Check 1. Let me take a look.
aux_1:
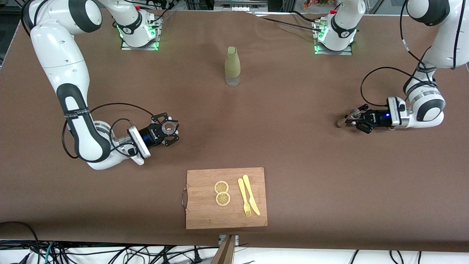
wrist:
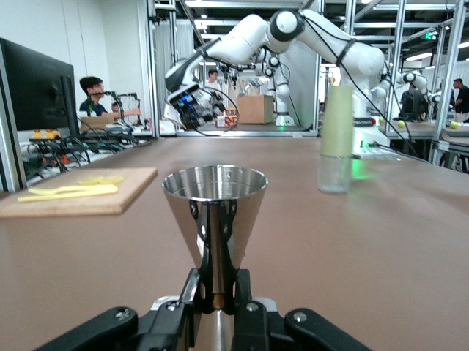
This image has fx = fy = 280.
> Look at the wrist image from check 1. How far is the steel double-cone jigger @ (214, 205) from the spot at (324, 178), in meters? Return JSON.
{"estimate_m": 0.571}
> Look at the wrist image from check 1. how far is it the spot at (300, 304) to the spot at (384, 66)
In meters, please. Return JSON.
{"estimate_m": 1.121}
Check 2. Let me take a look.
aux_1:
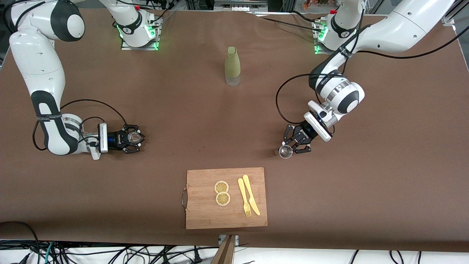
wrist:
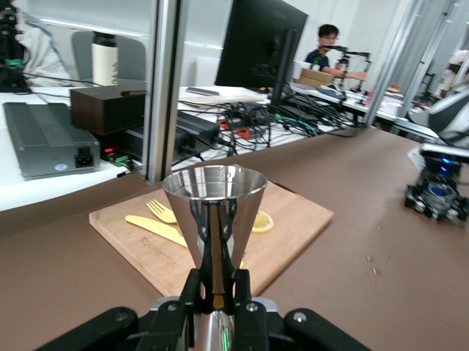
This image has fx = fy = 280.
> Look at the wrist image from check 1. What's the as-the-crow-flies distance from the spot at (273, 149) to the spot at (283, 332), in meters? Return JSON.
{"estimate_m": 1.234}
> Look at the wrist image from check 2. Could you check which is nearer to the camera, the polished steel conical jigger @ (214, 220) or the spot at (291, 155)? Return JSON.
{"estimate": "polished steel conical jigger @ (214, 220)"}
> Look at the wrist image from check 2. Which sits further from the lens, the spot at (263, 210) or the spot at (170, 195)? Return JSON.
{"estimate": "spot at (263, 210)"}
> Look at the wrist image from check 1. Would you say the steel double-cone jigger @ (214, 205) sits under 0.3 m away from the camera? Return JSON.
{"estimate": true}
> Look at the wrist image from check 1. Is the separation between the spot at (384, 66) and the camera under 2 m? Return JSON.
{"estimate": true}
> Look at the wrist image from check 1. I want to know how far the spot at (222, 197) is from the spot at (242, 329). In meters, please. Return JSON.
{"estimate_m": 0.069}
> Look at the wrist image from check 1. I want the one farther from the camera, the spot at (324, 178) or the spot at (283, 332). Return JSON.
{"estimate": "spot at (324, 178)"}
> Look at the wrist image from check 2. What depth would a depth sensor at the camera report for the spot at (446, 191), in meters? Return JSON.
{"estimate_m": 0.619}
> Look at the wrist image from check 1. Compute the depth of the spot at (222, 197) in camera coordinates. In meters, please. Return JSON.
{"estimate_m": 0.153}
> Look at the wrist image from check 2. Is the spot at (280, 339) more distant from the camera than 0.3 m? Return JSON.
{"estimate": false}
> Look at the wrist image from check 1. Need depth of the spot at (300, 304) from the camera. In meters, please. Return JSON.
{"estimate_m": 0.275}
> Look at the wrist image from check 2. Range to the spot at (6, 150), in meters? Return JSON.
{"estimate_m": 0.527}
